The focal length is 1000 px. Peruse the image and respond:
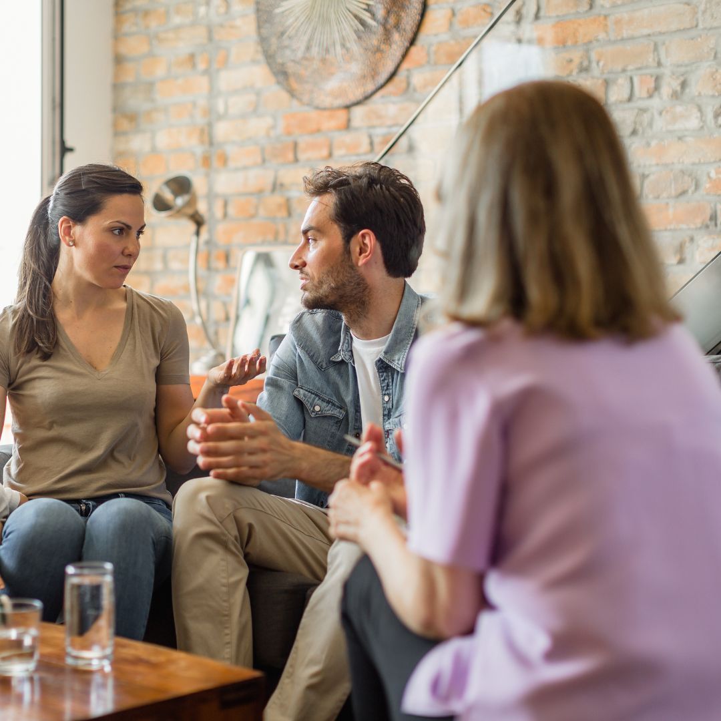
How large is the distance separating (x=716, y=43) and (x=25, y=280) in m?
1.54

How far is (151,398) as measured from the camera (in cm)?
205

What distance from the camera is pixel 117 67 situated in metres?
4.12

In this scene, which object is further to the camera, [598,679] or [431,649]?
[431,649]

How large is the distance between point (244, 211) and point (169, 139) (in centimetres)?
49

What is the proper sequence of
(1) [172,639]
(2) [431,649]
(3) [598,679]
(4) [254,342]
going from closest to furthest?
1. (3) [598,679]
2. (2) [431,649]
3. (1) [172,639]
4. (4) [254,342]

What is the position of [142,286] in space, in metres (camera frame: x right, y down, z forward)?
(-0.89, -0.30, 4.09)

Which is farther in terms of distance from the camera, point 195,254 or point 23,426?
point 195,254

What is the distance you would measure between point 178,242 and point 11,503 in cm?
226

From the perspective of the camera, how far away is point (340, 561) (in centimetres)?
163

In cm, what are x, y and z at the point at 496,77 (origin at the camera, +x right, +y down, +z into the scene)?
(33, -69, 244)

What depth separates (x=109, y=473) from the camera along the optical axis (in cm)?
197

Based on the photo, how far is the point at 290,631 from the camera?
1.75 metres

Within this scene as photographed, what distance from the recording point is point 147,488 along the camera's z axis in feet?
6.60

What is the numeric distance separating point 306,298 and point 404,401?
326mm

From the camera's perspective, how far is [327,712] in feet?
5.17

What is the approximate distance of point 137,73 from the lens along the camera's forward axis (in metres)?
4.07

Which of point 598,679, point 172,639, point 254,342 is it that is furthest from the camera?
point 254,342

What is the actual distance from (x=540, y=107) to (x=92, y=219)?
52.6 inches

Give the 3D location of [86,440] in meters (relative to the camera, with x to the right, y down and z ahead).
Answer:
(-0.54, 0.16, 1.97)

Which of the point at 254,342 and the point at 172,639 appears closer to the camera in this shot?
the point at 172,639

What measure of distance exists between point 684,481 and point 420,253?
141cm

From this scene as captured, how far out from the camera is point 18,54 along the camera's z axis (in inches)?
151
